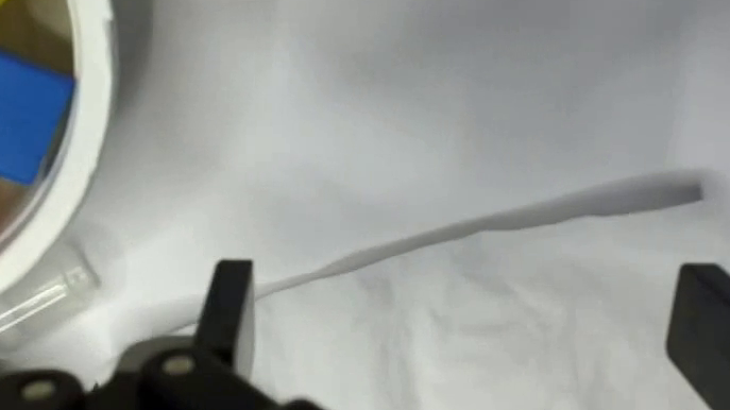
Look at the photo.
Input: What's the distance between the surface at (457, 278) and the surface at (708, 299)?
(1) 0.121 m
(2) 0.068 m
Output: (1) 0.121 m
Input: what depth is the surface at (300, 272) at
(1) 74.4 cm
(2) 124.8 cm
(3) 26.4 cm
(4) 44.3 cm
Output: (3) 26.4 cm
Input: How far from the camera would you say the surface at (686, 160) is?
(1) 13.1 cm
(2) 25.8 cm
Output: (2) 25.8 cm
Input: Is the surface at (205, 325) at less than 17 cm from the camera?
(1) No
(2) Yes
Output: (2) Yes
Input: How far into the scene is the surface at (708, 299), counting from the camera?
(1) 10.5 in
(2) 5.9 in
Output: (2) 5.9 in
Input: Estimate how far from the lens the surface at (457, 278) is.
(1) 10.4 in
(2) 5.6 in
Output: (1) 10.4 in
